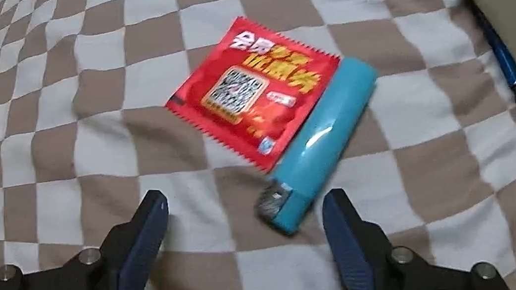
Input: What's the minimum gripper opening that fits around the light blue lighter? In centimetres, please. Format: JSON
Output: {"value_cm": 1.9}
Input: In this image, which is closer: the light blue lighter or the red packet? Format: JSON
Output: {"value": "light blue lighter"}
